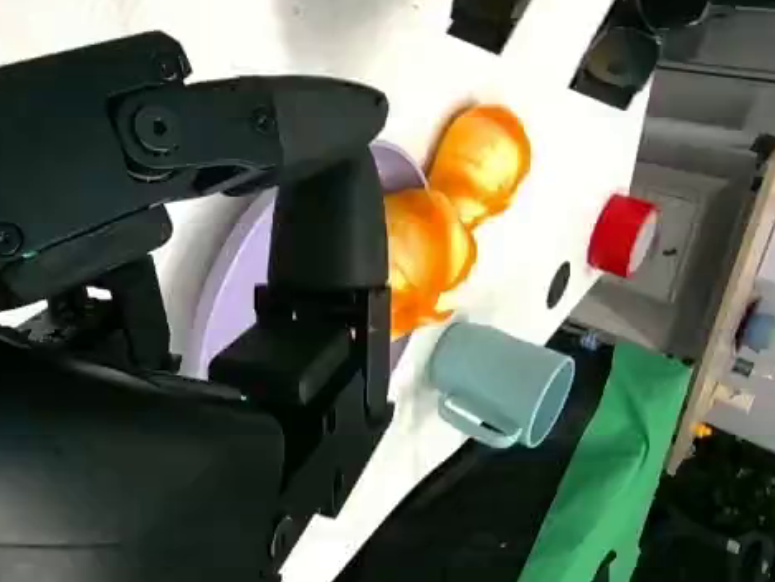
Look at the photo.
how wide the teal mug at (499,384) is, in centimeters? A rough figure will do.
Around 11 centimeters, I'd say.
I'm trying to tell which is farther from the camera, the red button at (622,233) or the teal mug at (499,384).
My answer is the red button.
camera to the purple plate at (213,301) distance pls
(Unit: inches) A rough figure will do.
The camera is 11 inches from the purple plate at (213,301).
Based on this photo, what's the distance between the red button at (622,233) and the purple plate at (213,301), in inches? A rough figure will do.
About 24 inches.
